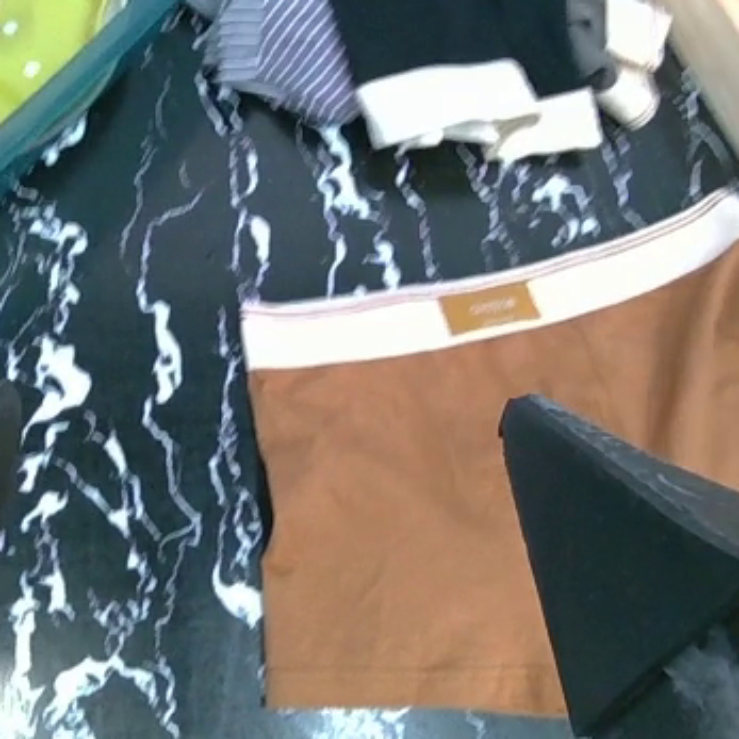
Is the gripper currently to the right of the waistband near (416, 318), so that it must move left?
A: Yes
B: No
B

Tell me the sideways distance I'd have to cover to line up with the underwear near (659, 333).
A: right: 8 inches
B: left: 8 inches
A

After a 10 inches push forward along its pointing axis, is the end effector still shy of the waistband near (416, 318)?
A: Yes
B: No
B

